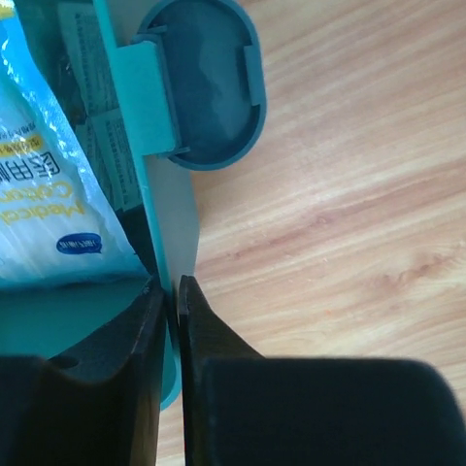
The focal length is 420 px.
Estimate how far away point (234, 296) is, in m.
0.272
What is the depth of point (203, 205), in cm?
24.8
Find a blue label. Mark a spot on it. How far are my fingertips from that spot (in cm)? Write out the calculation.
Where the fingertips would meet: pixel (173, 285), depth ~ 14.9 cm
Blue label: pixel (81, 243), depth ~ 18.5 cm
Forward = object depth - fingertip depth = 18.5 - 14.9 = 3.6 cm
Right of the fingertips ~ -4.2 cm
Down from the fingertips ~ -1.4 cm
Straight-line distance = sqrt(forward**2 + right**2 + down**2) = sqrt(3.6**2 + (-4.2)**2 + (-1.4)**2) = 5.7 cm
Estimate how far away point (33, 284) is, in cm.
20.2
